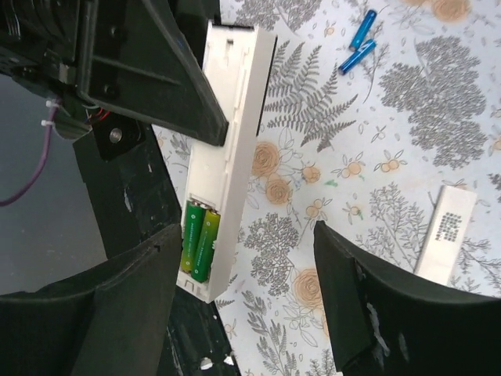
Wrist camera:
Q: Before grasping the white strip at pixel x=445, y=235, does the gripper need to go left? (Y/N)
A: N
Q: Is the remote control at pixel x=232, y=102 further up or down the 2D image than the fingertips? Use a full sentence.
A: The remote control at pixel x=232, y=102 is further up in the 2D image.
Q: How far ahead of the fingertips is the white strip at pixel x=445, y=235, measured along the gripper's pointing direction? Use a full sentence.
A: Measured along the approach axis, the fingertips are short of the white strip at pixel x=445, y=235 by 6.6 centimetres.
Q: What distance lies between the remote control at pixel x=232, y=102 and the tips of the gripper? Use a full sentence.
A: From the fingertips, the distance to the remote control at pixel x=232, y=102 comes to 6.2 centimetres.
